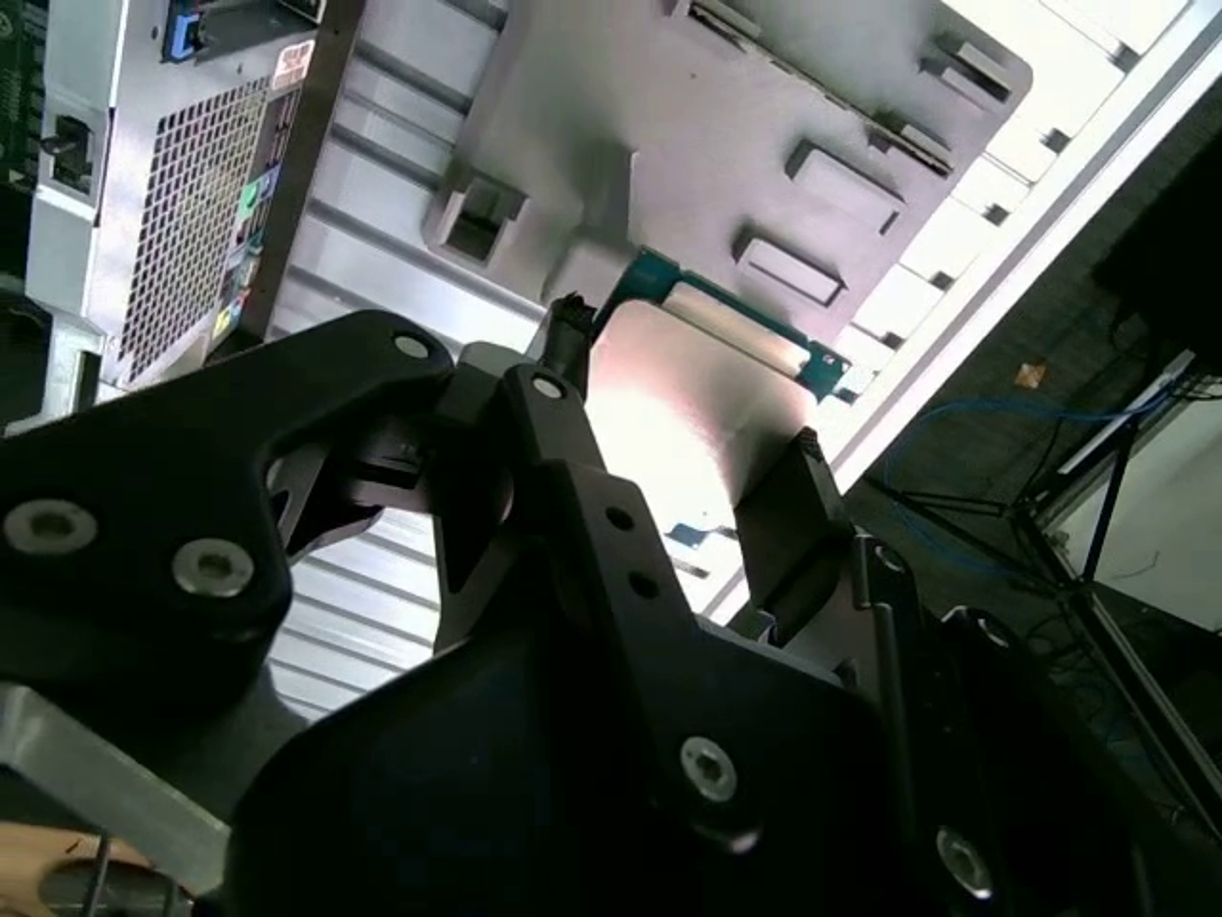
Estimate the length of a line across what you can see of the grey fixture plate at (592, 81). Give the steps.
Actual size ≈ 22.9 cm
Opposite edges: (472, 110), (953, 183)
Apparent size = √((953 − 472)² + (183 − 110)²) = 487 px
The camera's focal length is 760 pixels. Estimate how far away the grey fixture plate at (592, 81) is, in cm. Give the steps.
Depth = focal length × actual size / apparent size = 760 × 22.9 / 487 = 35.7 cm
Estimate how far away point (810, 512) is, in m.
0.135
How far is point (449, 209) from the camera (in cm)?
33.2
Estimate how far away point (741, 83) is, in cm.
33.5
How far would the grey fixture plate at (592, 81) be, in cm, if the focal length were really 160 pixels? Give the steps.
Depth = focal length × actual size / apparent size = 160 × 22.9 / 487 = 7.5 cm
